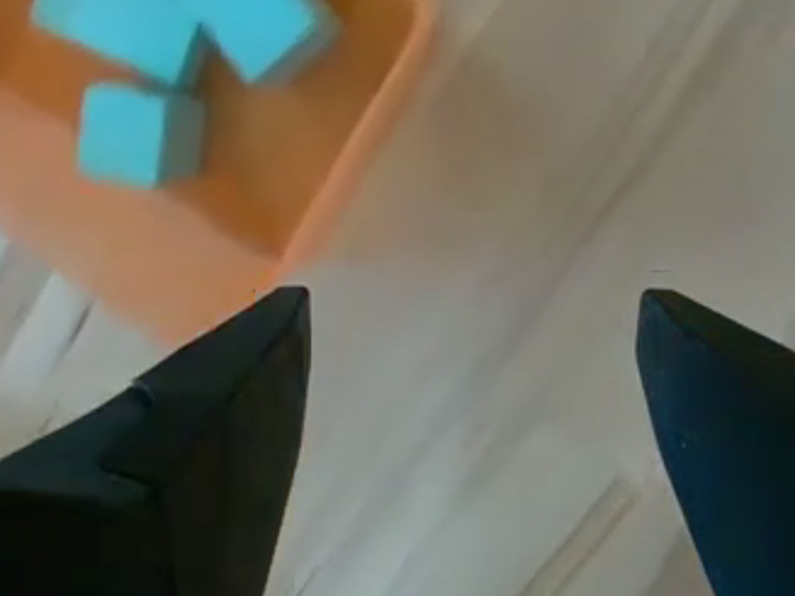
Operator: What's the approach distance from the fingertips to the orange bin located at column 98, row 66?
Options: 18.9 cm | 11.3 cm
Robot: 18.9 cm
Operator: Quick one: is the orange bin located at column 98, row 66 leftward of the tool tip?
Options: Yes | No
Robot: Yes
